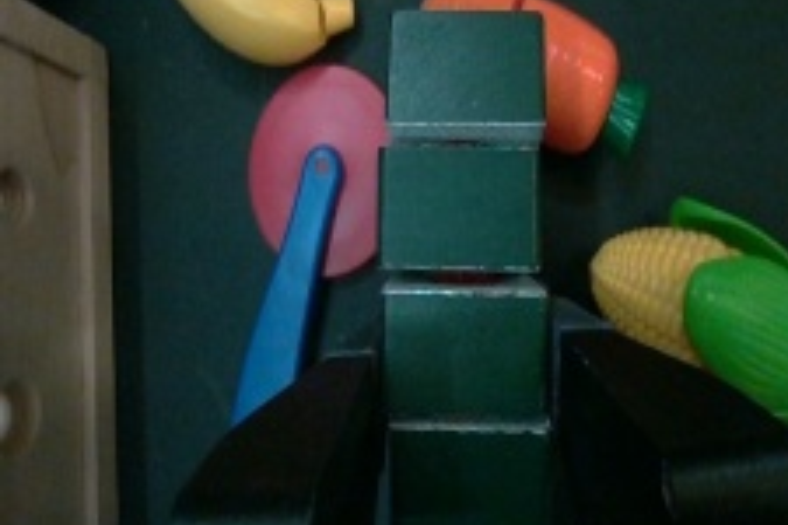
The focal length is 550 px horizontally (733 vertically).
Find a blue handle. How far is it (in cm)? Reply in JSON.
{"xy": [313, 173], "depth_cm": 19.3}
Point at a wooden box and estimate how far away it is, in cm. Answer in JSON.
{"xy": [64, 313], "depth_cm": 18.9}
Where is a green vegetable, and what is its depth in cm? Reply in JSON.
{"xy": [772, 341], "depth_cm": 14.9}
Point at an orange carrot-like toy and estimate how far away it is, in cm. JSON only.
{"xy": [562, 61], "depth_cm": 17.3}
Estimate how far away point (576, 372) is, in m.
0.108
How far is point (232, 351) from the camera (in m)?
0.208
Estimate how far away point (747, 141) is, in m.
0.197
